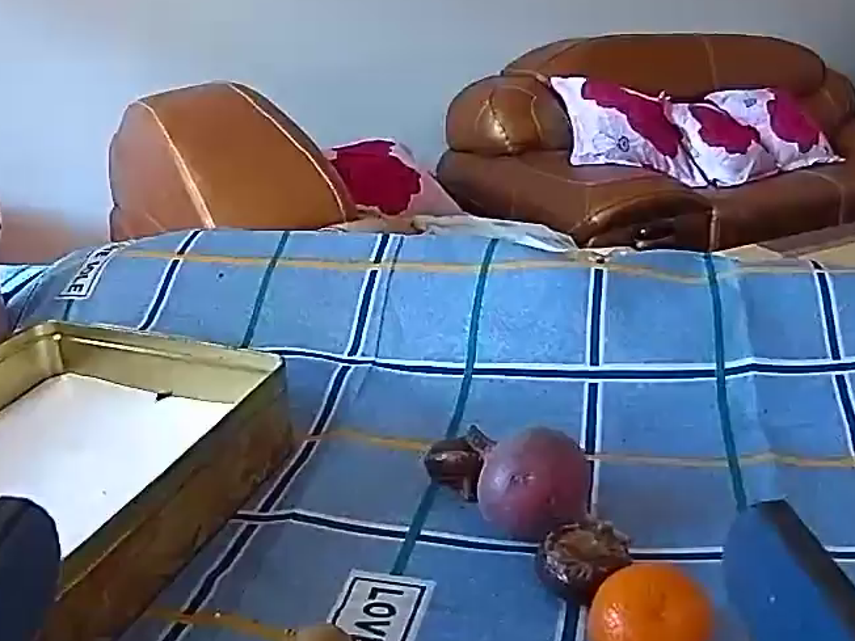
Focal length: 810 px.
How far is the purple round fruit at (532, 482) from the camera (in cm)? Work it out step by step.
True size ≈ 5.1 cm
Edges: (482, 509), (585, 456)
Size in the image = sqrt((585 - 482)^2 + (509 - 456)^2) = 116 px
Depth = focal length * true size / size in the image = 810 * 5.1 / 116 = 35.6 cm
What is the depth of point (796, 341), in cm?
45.5
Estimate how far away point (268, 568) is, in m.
0.338
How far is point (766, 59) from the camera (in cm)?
312.4
